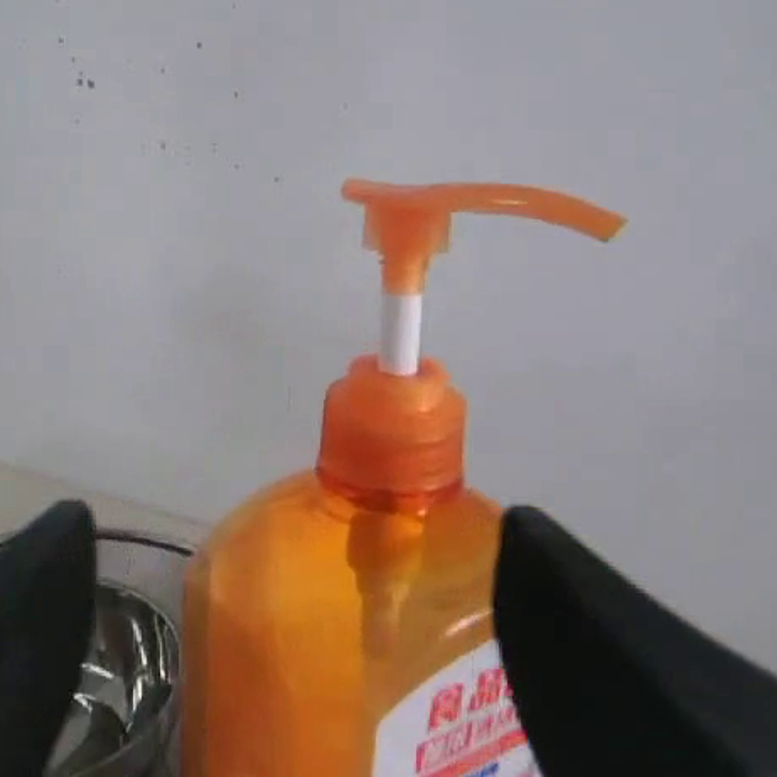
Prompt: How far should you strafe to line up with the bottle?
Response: right by 0.8 cm

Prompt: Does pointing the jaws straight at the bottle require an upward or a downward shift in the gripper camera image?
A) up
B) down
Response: B

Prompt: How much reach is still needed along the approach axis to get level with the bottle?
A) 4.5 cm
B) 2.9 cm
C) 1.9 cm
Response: A

